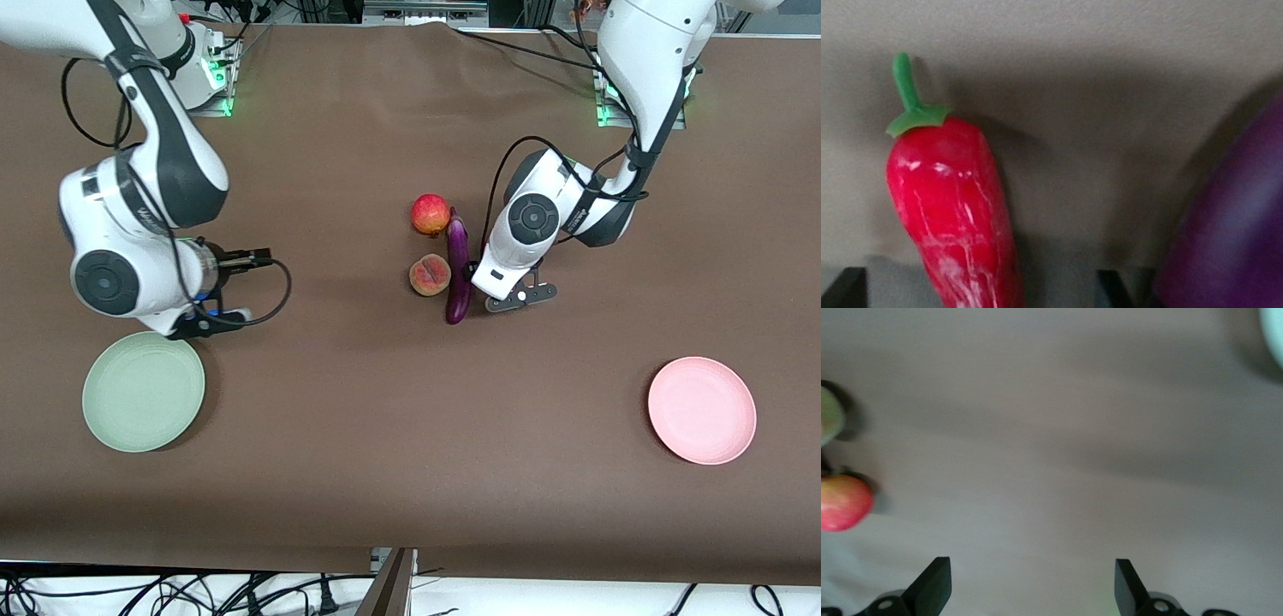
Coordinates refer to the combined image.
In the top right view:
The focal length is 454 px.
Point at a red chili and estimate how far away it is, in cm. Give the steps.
Pixel: (954, 225)
Opposite edges: (908, 234), (1008, 209)
Apparent size = √((1008 - 908)² + (234 - 209)²) = 103 px
Physical size ≈ 3.0 cm
Distance = focal length · physical size / apparent size = 454 · 3.0 / 103 = 13.2 cm
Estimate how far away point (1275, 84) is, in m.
0.135
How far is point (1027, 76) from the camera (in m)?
0.137
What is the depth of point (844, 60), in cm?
13.8
